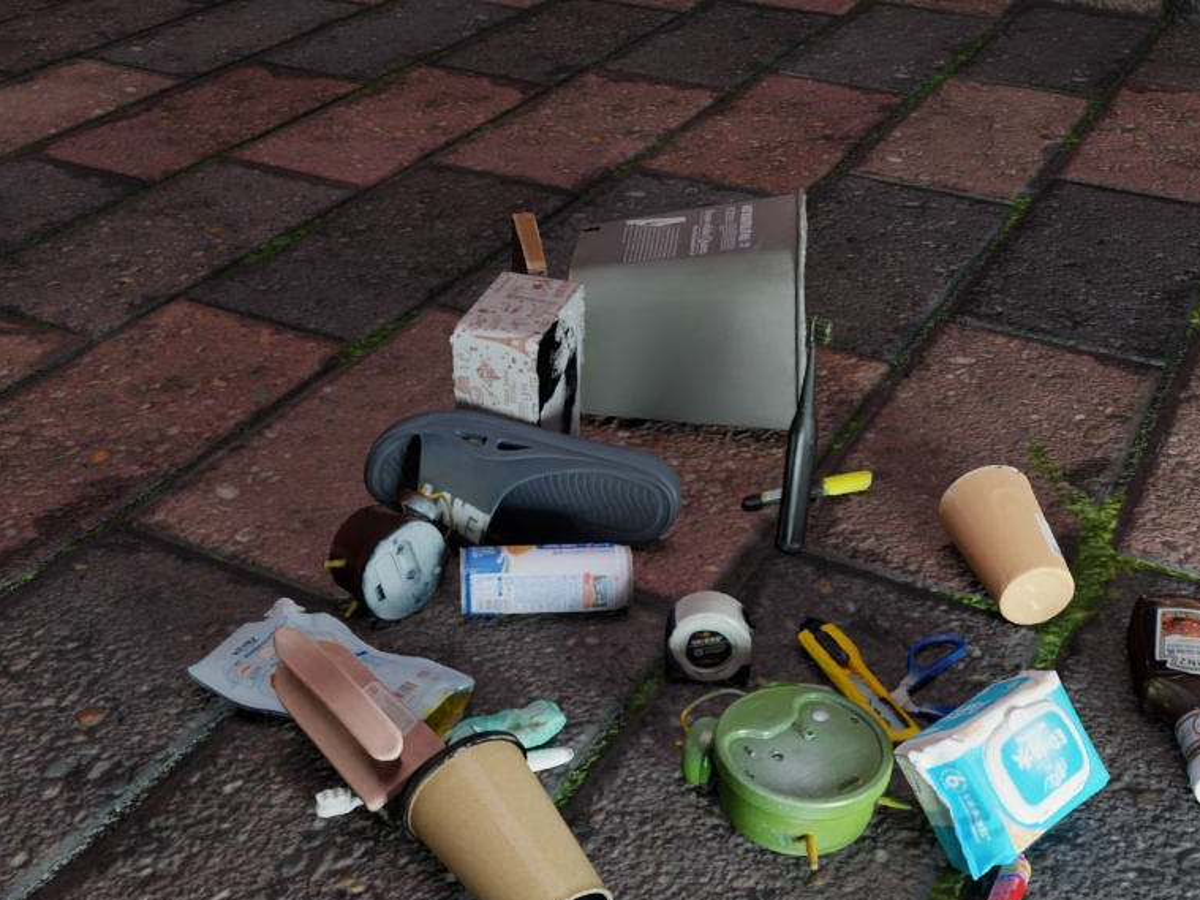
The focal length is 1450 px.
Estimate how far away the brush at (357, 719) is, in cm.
95.8
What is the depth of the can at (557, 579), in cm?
114.0
